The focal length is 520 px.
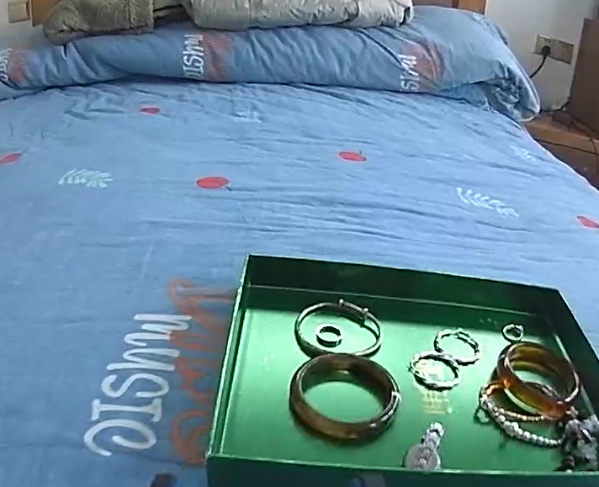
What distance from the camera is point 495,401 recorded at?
35.8cm

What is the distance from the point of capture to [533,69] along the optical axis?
6.009 ft

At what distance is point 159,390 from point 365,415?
146 millimetres

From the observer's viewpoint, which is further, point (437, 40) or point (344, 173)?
point (437, 40)

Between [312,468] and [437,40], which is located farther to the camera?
[437,40]

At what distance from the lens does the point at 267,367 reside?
1.228ft

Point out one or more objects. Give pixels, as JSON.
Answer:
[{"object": "green tray", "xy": [267, 457]}, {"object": "silver bangle", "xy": [339, 327]}, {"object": "amber bangle", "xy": [538, 375]}, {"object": "brown bangle", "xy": [343, 396]}]

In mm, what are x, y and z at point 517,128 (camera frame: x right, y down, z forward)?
(579, -329, 1282)

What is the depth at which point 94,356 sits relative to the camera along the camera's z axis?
370 millimetres

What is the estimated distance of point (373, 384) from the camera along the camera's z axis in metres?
0.364

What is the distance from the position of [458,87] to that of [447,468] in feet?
4.064

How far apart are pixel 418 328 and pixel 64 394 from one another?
291mm

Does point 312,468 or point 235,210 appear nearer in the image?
point 312,468

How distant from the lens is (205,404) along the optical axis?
1.102 feet

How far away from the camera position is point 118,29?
120.9cm

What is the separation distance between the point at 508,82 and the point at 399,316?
1.167 m

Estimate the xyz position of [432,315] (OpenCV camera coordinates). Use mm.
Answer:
(119, 62, 448)

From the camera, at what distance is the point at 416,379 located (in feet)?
1.229
